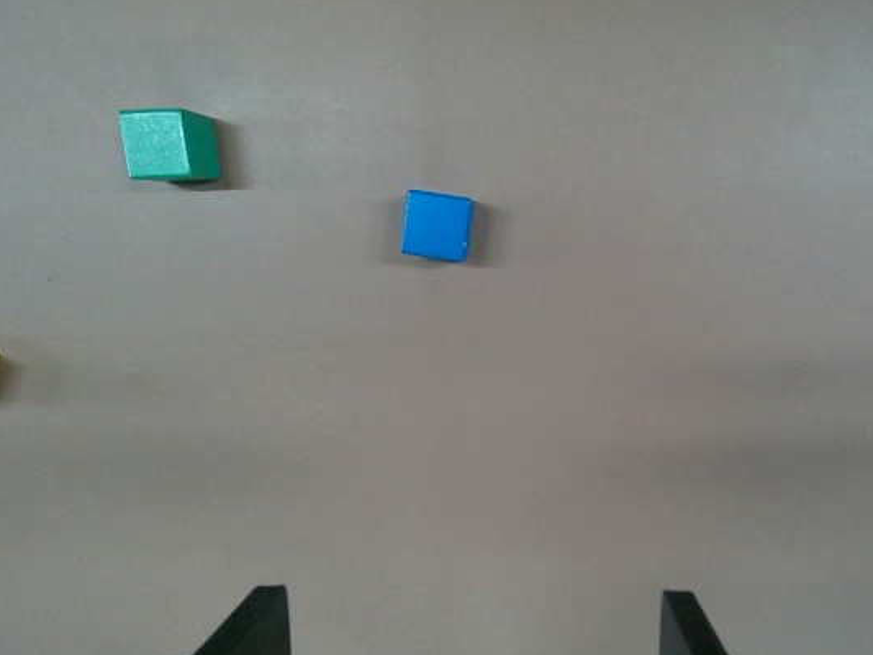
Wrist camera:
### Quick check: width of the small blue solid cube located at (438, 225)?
About 2.0 in.

